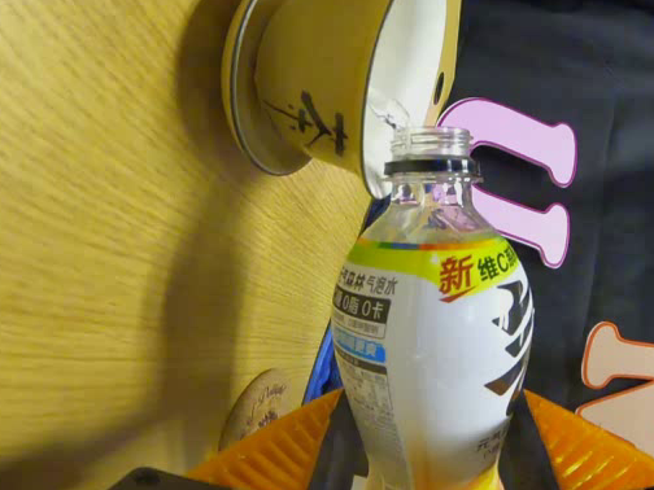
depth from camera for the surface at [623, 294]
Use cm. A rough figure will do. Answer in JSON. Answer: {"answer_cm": 52}
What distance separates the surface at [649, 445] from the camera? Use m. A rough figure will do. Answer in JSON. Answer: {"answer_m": 0.41}
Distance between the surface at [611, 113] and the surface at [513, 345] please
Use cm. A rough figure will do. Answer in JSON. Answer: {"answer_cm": 76}
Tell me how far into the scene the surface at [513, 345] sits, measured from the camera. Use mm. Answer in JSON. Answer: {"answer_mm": 92}
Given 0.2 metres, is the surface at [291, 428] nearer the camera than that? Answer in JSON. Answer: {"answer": true}
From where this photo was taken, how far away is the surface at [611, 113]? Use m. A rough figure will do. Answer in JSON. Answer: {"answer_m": 0.60}
